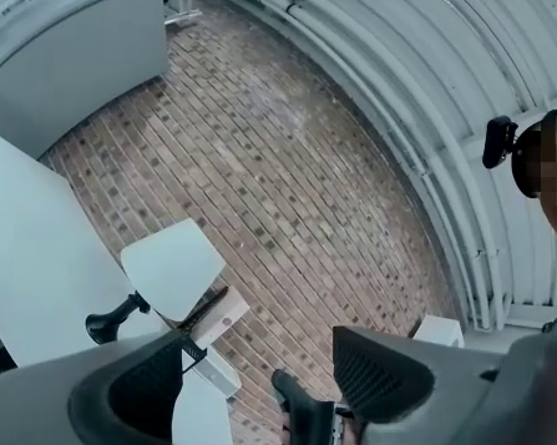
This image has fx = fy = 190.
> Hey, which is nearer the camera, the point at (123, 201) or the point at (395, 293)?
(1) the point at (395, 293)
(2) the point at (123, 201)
(2)
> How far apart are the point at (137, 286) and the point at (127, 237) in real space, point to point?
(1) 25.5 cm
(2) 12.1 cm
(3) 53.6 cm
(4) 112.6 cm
(3)
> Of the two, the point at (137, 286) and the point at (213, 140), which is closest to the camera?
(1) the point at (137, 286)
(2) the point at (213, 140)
(1)
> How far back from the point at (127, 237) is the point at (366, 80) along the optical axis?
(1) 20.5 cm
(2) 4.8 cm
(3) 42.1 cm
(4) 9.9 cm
(3)
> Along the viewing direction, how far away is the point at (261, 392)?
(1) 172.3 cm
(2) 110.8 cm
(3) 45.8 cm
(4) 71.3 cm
(4)
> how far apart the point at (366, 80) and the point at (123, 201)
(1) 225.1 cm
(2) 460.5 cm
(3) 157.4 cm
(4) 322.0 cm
(3)
